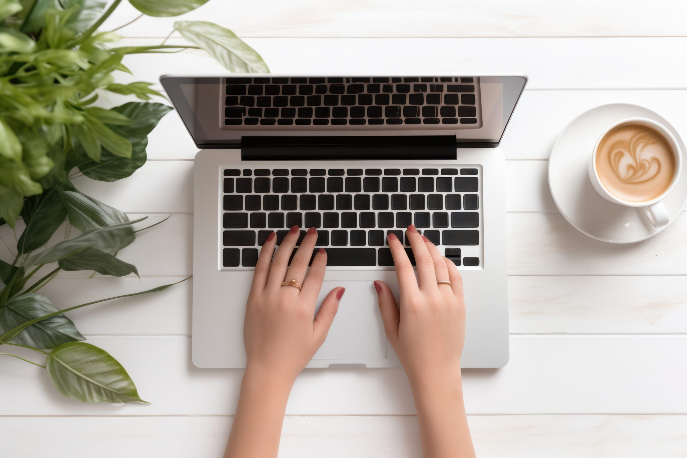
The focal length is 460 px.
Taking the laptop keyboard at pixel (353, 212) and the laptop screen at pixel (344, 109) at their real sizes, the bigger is the laptop screen.
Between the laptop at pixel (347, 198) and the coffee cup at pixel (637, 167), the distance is 11 inches.
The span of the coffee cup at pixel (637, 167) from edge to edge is 4 inches.
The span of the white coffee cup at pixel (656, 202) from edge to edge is 3 inches.
